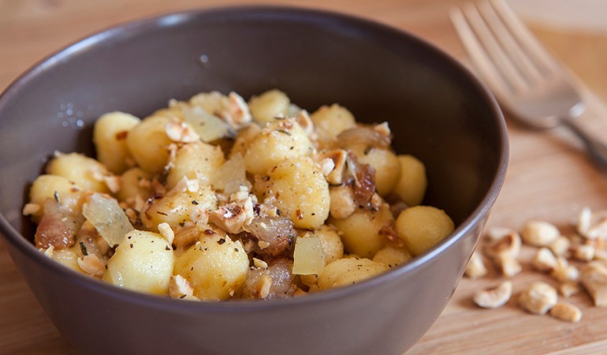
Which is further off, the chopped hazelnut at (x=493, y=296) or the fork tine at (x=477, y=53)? the fork tine
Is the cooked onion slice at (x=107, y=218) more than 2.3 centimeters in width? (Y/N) N
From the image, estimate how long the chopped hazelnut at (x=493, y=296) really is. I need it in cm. ~1.2 centimeters
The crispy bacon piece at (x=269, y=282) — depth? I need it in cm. ~28.4 centimeters
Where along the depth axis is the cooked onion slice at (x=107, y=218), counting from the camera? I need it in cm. ~30.3 centimeters
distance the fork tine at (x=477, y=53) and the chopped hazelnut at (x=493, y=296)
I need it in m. ~0.131 meters
